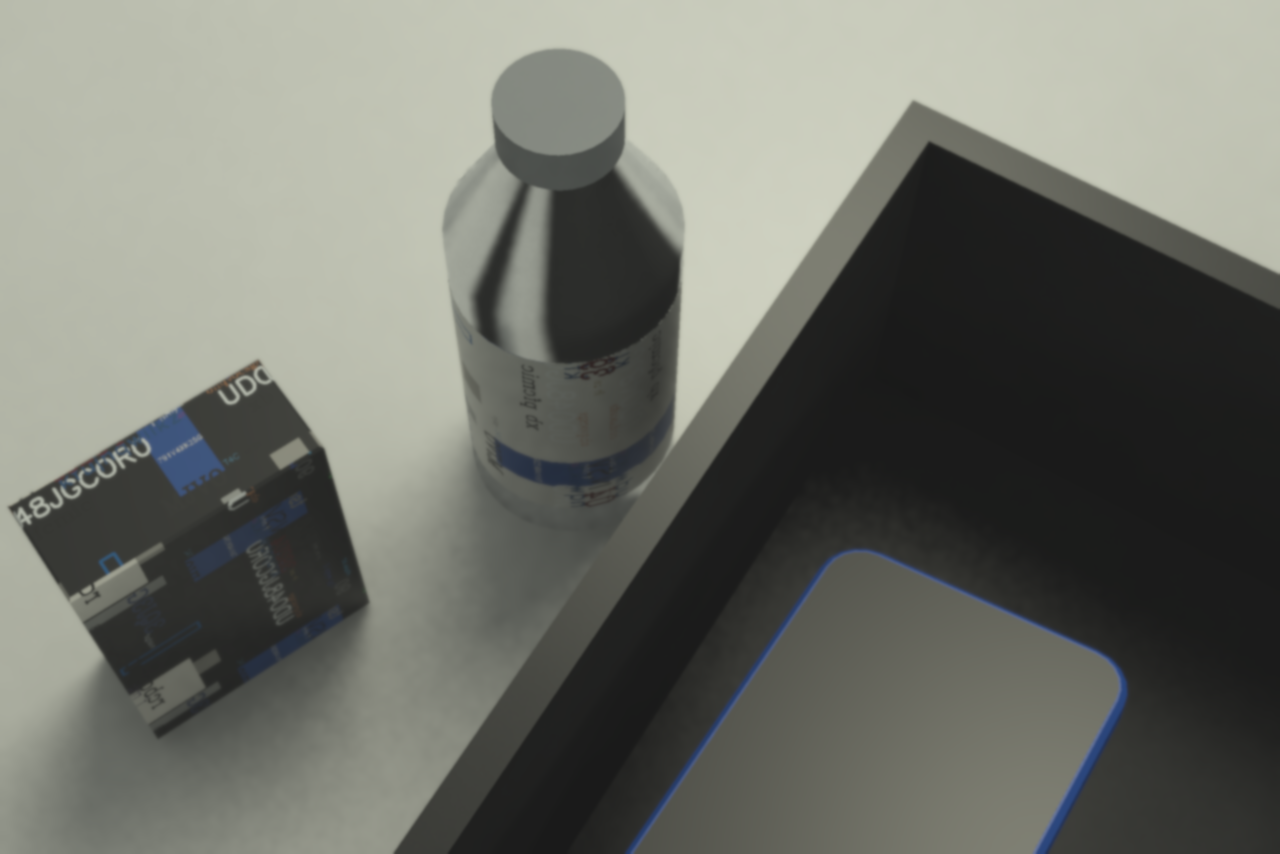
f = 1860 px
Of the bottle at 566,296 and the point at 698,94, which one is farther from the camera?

The point at 698,94.

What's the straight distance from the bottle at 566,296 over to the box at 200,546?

Approximately 10.6 cm.

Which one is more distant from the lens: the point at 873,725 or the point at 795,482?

The point at 795,482.

